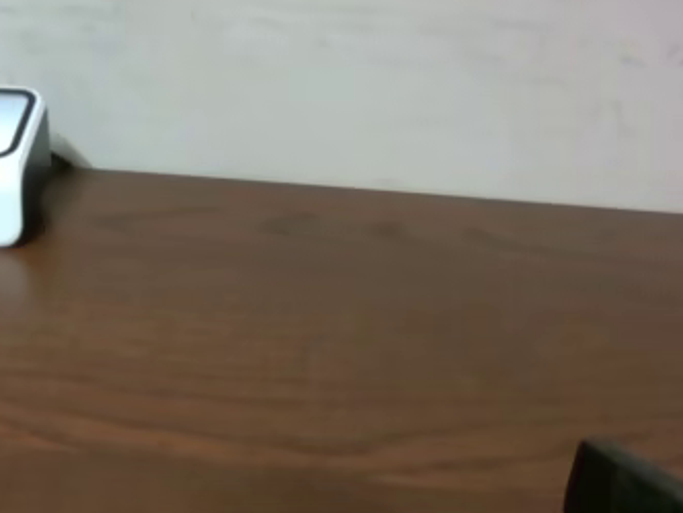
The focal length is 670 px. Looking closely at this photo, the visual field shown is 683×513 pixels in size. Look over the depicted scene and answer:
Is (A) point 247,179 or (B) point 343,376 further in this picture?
(A) point 247,179

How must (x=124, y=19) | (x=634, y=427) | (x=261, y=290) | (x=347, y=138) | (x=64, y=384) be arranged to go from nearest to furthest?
(x=64, y=384)
(x=634, y=427)
(x=261, y=290)
(x=124, y=19)
(x=347, y=138)

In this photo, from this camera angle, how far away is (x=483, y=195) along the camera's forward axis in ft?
2.089

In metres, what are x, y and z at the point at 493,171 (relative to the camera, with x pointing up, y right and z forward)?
(0.075, 0.130, 0.625)

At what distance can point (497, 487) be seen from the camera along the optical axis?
13.14 inches

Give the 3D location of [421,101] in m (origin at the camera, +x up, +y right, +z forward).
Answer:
(0.131, 0.064, 0.588)

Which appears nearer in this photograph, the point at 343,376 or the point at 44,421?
the point at 44,421

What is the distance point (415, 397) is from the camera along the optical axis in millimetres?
384

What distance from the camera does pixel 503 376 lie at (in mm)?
412

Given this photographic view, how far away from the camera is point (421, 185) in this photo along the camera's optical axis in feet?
2.061

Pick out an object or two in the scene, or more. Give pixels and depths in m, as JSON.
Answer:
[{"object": "pale wall", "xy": [390, 27], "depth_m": 0.553}]

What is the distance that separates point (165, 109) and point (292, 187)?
0.135m

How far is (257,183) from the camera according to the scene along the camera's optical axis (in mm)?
619

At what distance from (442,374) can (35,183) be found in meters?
0.327

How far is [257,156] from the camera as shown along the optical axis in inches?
23.66

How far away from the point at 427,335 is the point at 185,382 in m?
0.159

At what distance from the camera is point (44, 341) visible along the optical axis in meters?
0.382

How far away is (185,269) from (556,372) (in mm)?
250
